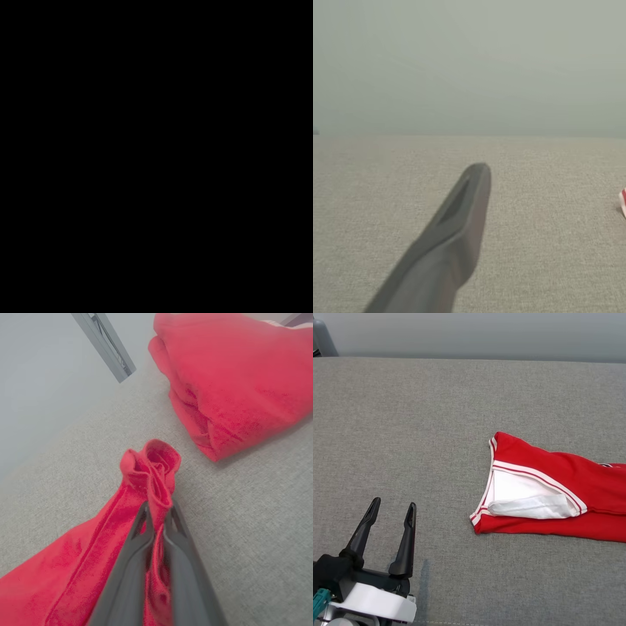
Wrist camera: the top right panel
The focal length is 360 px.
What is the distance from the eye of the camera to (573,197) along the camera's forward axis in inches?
13.70

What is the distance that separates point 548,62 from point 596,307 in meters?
0.578

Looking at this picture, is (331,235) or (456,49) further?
(456,49)

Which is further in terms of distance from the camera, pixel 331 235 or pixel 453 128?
pixel 453 128

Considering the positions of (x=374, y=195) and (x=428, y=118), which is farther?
(x=428, y=118)

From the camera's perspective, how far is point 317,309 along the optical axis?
261mm

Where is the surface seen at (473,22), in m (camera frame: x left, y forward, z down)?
(-0.009, 0.704, -0.254)

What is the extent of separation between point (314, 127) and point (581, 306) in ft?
2.344

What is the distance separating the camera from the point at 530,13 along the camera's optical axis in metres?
0.688

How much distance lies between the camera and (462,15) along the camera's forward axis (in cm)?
70.0

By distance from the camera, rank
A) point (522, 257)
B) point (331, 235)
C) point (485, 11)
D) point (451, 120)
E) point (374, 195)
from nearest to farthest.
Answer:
point (522, 257)
point (331, 235)
point (374, 195)
point (485, 11)
point (451, 120)

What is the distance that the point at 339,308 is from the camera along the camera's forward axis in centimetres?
25.9

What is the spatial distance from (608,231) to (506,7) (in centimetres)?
52.3

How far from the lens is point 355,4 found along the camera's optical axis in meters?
0.707

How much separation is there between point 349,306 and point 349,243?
2.49 inches

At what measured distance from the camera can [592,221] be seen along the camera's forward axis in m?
0.312

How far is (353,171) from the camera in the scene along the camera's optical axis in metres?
0.411

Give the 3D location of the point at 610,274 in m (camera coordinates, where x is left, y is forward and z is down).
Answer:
(-0.104, 0.259, 0.091)

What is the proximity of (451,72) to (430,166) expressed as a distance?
380 mm

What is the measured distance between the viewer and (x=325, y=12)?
2.356 ft

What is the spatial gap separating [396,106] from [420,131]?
0.233ft

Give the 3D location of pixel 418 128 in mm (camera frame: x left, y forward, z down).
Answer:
(101, 812, -59)

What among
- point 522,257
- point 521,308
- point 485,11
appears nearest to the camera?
point 521,308
